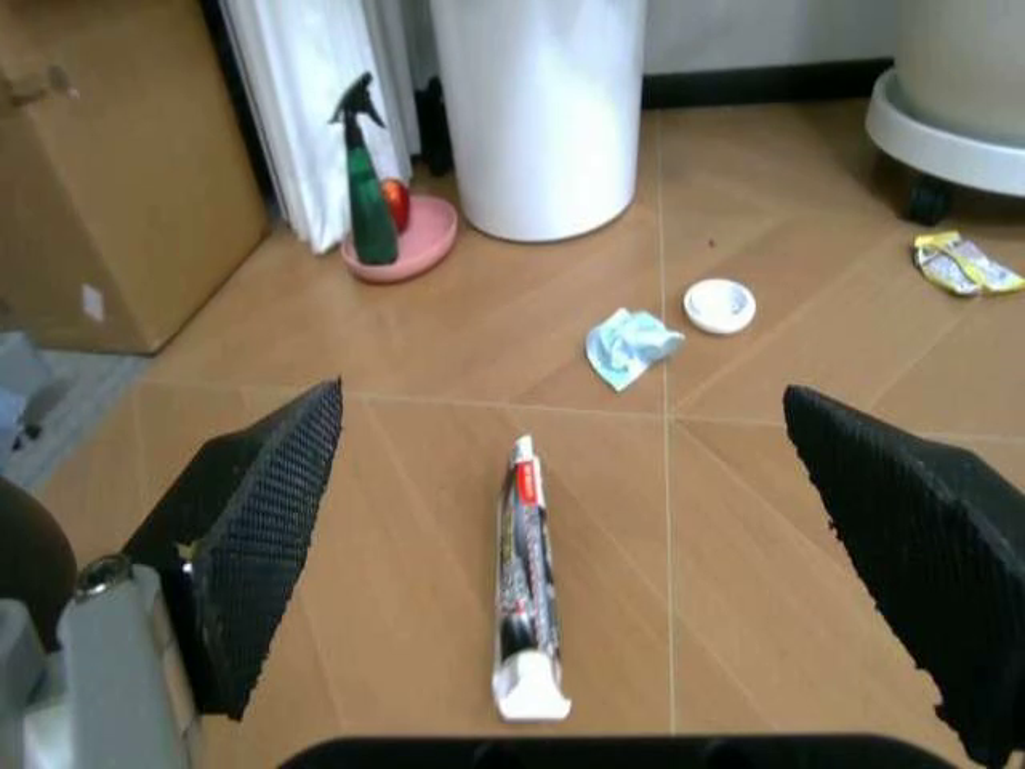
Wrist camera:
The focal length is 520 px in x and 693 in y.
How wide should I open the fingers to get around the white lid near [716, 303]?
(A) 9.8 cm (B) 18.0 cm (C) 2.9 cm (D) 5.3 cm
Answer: A
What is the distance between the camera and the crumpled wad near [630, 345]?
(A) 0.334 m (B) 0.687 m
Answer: B
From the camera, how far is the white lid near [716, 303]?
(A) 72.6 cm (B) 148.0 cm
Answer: A
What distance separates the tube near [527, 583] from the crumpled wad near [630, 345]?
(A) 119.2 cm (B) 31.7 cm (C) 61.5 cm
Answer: B
